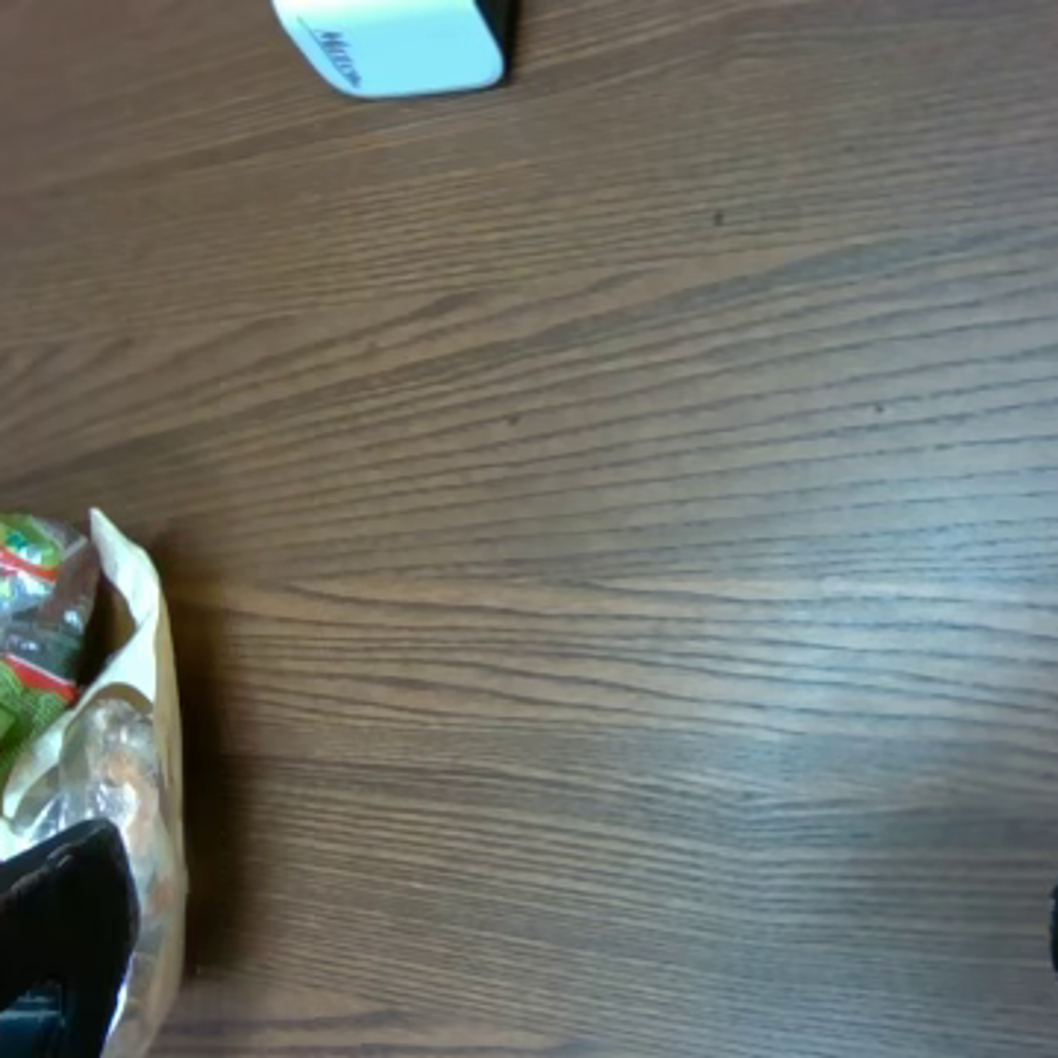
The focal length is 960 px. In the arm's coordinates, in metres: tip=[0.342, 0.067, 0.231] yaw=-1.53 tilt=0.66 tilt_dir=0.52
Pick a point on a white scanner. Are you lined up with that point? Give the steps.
White scanner: pixel (392, 48)
Spot straight below the gripper: (834, 729)
Gap right in the image: about -0.165 m
Gap up in the image: about 0.271 m
Image right, in the arm's axes = (cos(yaw), sin(yaw)) = (cos(-1.53), sin(-1.53)) = (0.041, -0.999)
Image up, in the arm's axes = (-sin(yaw), cos(yaw)) = (0.999, 0.041)
Move = gap right * image right + gap up * image up = -0.165 * (0.041, -0.999) + 0.271 * (0.999, 0.041) = (0.264, 0.176) m
Goal = tip + move = (0.342, 0.067) + (0.264, 0.176) = (0.606, 0.243) m
Distance to move = sqrt(0.264^2 + 0.176^2) = 0.317 m
Lined up (within 0.02 m)? 0.317 >= 0.02, so no
